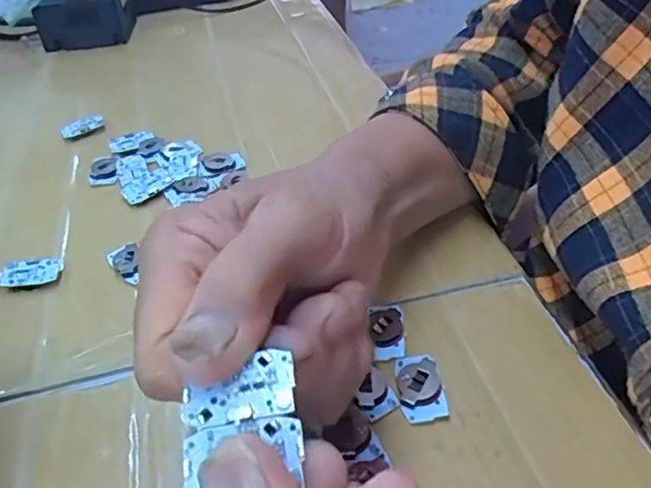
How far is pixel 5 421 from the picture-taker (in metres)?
0.24

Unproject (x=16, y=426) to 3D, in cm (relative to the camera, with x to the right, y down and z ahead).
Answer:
(-12.8, 7.5, 24.4)

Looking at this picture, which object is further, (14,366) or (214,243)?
(14,366)

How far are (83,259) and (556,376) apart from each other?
0.773 ft

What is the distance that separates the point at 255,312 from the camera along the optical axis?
16.5cm

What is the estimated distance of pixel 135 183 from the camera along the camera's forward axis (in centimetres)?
34.6

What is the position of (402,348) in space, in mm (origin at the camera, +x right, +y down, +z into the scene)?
(33, 44, 259)

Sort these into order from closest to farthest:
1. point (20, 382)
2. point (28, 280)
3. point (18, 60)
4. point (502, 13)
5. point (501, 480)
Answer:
point (501, 480) < point (20, 382) < point (28, 280) < point (502, 13) < point (18, 60)

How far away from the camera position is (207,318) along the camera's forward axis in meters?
0.16

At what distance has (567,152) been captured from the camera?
0.28 metres

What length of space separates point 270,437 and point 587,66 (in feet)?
0.70

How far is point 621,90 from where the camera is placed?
25.5cm

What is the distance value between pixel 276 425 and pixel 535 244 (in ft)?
0.79

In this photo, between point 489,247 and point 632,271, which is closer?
point 632,271

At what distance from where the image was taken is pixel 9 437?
0.788ft

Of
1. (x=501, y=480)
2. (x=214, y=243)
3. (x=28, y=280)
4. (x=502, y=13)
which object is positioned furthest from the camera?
(x=502, y=13)

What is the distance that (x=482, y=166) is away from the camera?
0.978 feet

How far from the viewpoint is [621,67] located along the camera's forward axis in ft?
0.83

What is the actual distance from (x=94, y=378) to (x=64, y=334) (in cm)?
3.2

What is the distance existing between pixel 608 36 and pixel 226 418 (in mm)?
222

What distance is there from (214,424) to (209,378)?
0.01 m

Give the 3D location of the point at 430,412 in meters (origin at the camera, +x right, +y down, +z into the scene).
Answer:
(0.041, 0.066, 0.238)
